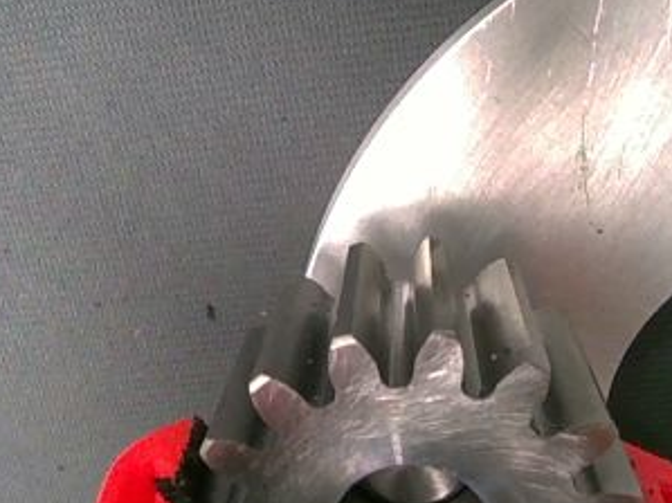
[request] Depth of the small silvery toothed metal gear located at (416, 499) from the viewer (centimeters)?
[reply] Approximately 9.2 cm.
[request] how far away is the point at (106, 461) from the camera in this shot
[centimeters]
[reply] Estimated at 13.0 cm.
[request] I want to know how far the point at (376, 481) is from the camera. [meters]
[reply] I'd estimate 0.092 m.
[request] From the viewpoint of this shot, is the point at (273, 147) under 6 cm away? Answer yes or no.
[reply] no
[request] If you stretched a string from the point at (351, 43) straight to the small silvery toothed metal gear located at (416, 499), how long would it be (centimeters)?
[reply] I'd say 5.5 cm.
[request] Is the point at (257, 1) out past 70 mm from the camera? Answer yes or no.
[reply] yes
